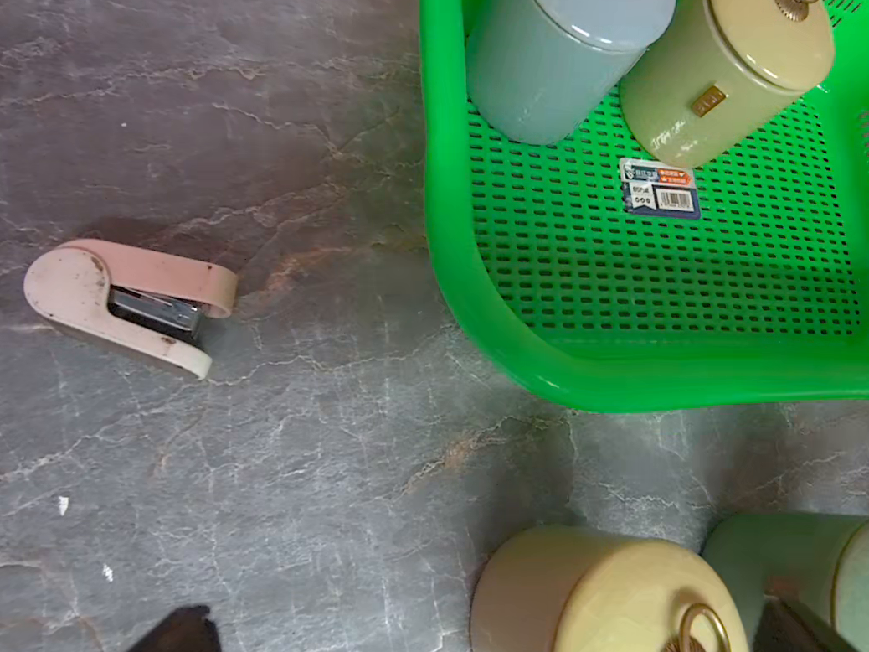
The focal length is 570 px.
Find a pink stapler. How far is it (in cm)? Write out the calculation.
Pixel: (132, 298)
Edges: (110, 343), (144, 249)
Size in pixels = sqrt((144 - 110)**2 + (343 - 249)**2) = 100 px
Actual size ~ 3.6 cm
Depth = focal length * actual size / size in pixels = 570 * 3.6 / 100 = 20.5 cm
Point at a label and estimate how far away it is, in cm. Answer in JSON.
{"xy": [656, 186], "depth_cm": 34.6}
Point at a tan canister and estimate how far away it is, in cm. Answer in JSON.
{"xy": [595, 613], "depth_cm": 18.0}
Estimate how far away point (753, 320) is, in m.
0.351
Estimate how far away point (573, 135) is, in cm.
33.5
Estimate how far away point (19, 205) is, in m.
0.229
